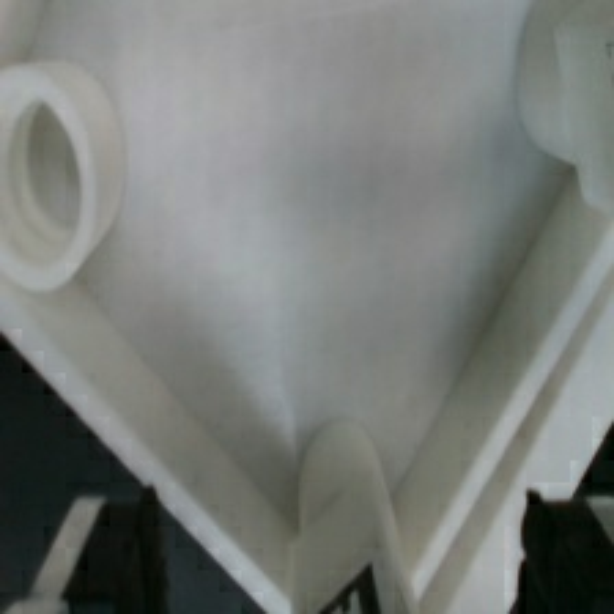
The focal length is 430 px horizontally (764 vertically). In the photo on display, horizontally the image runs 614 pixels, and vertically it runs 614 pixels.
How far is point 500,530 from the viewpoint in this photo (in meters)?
0.153

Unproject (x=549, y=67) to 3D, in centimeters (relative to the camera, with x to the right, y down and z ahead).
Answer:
(7.6, -4.2, 13.8)

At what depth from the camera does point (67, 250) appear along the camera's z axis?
128 millimetres

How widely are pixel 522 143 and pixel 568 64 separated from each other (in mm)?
29

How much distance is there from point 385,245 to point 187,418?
0.080 metres

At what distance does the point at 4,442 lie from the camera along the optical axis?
0.162 metres

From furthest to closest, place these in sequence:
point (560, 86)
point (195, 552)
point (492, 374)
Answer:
point (195, 552) → point (492, 374) → point (560, 86)

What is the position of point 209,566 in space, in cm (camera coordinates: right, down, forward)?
(-4.2, 6.2, 18.0)

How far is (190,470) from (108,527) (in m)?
0.068

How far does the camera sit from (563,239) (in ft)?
0.482

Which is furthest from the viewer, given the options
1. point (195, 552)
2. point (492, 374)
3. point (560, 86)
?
point (195, 552)

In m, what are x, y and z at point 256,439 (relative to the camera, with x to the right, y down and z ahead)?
(-0.022, 0.030, 0.169)

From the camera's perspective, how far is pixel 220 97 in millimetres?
145

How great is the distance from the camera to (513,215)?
0.525 feet

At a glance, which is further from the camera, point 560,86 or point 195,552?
point 195,552

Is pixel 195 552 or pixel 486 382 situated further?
pixel 195 552

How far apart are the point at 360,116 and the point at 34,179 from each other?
0.358 ft

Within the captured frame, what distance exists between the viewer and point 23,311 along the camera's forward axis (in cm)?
13.0

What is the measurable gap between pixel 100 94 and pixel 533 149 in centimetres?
14.8

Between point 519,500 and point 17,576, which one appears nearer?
point 519,500

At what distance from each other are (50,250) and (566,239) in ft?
0.550

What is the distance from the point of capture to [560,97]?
0.136m

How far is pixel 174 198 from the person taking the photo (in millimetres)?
150
